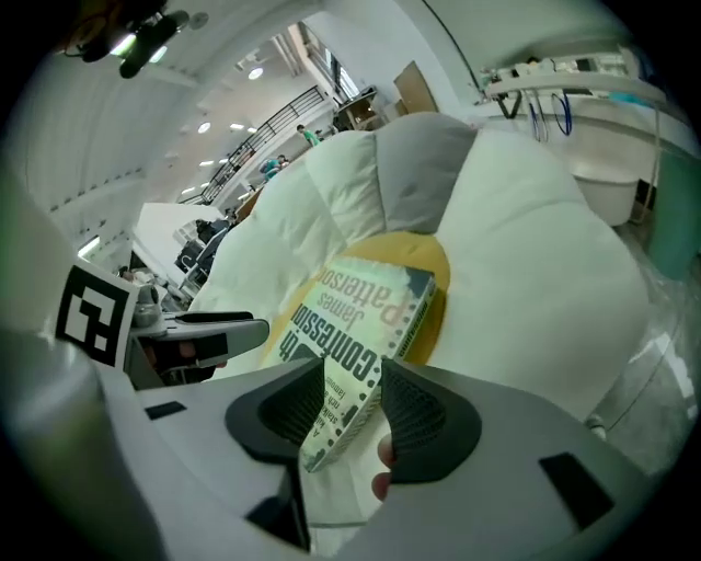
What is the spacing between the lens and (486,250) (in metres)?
0.148

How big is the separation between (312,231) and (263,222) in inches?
6.60

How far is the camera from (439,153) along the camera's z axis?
0.820ft

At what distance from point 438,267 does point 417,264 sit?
3.4 centimetres

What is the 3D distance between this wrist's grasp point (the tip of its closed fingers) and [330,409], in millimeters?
97

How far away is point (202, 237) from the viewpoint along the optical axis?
120.60 inches

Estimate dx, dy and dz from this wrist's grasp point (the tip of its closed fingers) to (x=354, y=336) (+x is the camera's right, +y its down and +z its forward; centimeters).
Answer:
(1.3, 1.4, 7.3)

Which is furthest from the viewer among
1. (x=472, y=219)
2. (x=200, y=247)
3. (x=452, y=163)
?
(x=200, y=247)

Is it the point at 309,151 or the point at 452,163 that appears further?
the point at 309,151

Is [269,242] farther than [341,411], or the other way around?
[269,242]

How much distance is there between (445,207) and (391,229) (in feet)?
0.439

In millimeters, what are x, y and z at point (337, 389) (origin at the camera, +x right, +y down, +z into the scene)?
(-12, 120, 156)

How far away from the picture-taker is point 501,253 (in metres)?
0.128

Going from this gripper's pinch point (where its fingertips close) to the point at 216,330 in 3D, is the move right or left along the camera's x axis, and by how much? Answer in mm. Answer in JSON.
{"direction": "left", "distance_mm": 103}

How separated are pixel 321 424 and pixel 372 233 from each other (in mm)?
399

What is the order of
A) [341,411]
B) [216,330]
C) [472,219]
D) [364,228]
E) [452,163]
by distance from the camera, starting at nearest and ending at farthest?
[216,330]
[341,411]
[472,219]
[452,163]
[364,228]

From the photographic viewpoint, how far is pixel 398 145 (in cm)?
30.4

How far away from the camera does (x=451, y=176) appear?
252 millimetres

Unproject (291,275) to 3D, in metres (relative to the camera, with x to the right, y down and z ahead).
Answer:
(-0.157, -0.005, 0.438)

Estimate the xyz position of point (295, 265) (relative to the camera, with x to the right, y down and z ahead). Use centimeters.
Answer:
(-15.0, -3.3, 44.6)

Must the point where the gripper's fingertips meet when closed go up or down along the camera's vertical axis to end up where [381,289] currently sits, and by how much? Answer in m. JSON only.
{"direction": "up", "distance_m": 0.038}

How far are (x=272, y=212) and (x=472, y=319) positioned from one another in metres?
0.533

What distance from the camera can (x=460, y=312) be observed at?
0.146 metres

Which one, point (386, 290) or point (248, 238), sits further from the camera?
point (248, 238)

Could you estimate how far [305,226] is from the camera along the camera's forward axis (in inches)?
17.55

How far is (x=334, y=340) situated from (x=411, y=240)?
233 millimetres

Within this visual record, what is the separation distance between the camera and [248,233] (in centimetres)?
44.8
